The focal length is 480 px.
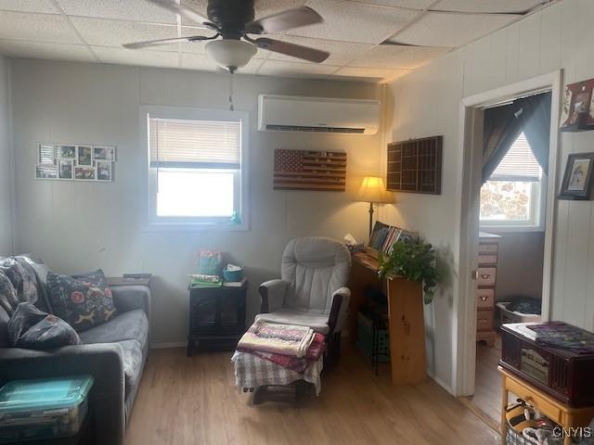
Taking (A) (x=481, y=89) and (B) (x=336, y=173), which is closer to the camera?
(A) (x=481, y=89)

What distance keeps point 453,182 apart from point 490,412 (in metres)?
1.57

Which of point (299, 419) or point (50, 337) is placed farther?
point (299, 419)

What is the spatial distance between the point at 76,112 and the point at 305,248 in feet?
7.32

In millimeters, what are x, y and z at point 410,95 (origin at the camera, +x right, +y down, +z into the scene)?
(966, -1084, 4055)

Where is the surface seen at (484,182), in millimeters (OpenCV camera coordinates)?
(1817, -392, 4637)

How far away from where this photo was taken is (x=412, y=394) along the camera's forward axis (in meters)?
3.43

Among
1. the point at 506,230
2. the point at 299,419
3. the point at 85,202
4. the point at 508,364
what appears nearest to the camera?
the point at 508,364

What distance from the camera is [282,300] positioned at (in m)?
4.05

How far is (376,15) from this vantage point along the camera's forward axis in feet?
8.71

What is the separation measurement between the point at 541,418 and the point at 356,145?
111 inches

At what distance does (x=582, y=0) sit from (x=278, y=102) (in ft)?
7.79

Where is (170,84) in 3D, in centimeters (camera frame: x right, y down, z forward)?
(-110, -119, 412)

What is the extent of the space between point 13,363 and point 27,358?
0.07 m

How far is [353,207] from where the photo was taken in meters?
4.60

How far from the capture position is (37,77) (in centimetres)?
388

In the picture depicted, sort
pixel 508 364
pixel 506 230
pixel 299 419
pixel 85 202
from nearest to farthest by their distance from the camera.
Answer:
1. pixel 508 364
2. pixel 299 419
3. pixel 85 202
4. pixel 506 230

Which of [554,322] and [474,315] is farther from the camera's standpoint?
[474,315]

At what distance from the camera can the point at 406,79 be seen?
4121 mm

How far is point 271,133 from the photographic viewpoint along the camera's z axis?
172 inches

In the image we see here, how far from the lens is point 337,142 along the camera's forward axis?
14.8 ft

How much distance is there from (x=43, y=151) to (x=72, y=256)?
899 millimetres

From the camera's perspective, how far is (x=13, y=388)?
226 centimetres
